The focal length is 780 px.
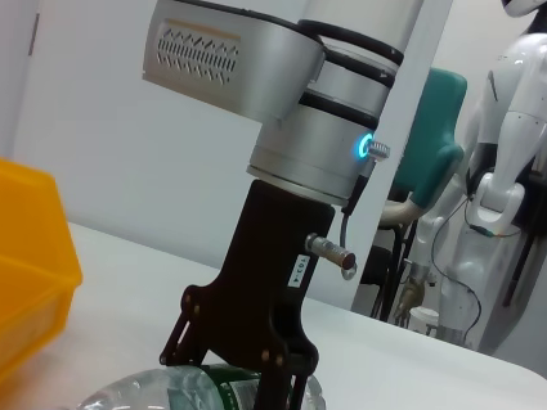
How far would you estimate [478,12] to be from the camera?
2.438 meters

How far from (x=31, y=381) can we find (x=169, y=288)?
0.804 ft

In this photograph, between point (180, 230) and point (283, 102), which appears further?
point (180, 230)

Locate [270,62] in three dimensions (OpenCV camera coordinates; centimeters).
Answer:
(-0.1, -6.4, 35.1)

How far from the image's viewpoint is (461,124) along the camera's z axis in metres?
2.345

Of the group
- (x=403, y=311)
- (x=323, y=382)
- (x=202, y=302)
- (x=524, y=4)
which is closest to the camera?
(x=202, y=302)

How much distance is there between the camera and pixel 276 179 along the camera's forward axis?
0.397 metres

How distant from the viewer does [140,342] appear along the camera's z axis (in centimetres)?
57.4

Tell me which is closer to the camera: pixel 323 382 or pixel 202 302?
pixel 202 302

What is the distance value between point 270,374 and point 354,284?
43.5 centimetres

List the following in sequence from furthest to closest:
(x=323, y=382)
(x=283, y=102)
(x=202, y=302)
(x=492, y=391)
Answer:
1. (x=492, y=391)
2. (x=323, y=382)
3. (x=202, y=302)
4. (x=283, y=102)

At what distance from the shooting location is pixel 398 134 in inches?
31.03

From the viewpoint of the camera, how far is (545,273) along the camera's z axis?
1.891m

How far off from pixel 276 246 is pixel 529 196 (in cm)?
159.0

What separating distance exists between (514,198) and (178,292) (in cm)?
123.5

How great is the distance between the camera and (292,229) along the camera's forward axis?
0.396 metres

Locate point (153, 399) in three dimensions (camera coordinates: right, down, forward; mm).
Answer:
(-59, 95, 380)

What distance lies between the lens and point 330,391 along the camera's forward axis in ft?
1.930

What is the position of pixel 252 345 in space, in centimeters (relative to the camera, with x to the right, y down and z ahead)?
(-1.1, 7.2, 40.1)

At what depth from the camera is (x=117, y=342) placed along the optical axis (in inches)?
22.15

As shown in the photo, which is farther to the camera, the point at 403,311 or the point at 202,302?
the point at 403,311

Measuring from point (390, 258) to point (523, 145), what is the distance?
556mm

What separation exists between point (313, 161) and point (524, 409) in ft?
1.262
